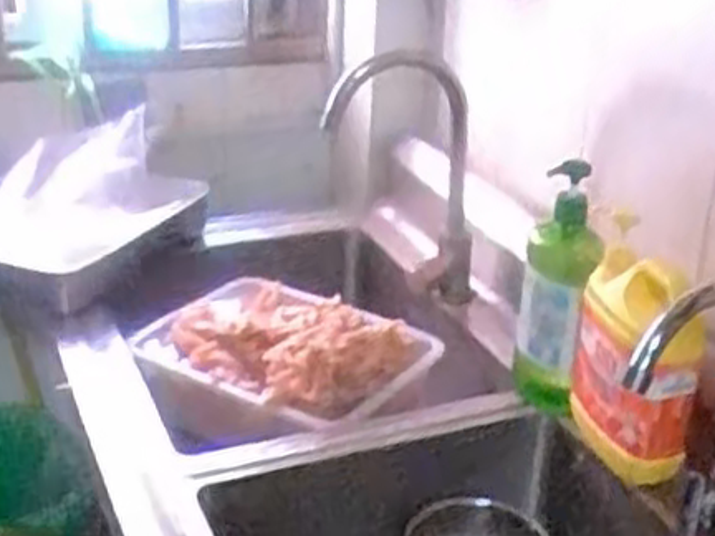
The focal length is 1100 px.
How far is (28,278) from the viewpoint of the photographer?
135.9cm

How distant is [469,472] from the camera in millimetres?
1212

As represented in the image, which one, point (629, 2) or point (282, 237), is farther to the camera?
point (282, 237)

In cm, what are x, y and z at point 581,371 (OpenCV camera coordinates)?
(22.9, 10.6, 111.8)

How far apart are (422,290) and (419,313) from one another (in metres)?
0.040

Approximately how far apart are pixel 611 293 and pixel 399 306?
43.5 centimetres

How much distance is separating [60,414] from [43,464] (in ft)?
0.269

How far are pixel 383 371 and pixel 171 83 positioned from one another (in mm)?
593

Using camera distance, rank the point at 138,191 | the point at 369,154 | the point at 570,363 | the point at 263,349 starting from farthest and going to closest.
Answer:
the point at 369,154
the point at 138,191
the point at 263,349
the point at 570,363

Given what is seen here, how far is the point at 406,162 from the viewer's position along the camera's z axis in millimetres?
1543

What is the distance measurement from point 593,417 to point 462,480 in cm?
18.3

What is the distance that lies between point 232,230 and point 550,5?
55.3cm

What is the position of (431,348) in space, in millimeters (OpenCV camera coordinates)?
(90, 98, 1344)

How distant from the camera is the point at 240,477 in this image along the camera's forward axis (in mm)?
1150

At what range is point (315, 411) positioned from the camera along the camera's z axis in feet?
3.994

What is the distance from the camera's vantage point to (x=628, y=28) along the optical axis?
4.384 ft

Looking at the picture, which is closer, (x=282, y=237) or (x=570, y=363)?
(x=570, y=363)

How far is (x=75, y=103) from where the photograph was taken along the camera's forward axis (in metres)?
1.623

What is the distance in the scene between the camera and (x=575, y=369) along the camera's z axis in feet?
3.698

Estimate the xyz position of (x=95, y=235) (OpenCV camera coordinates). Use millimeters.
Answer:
(-340, -42, 1447)

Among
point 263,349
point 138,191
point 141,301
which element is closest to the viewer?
point 263,349

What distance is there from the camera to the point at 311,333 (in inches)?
50.06
